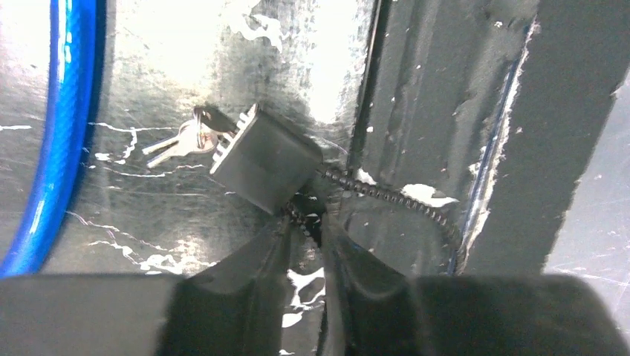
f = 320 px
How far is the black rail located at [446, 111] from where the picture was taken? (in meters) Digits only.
0.14
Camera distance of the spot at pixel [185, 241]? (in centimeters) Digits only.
15
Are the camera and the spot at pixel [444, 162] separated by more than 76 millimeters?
Yes.
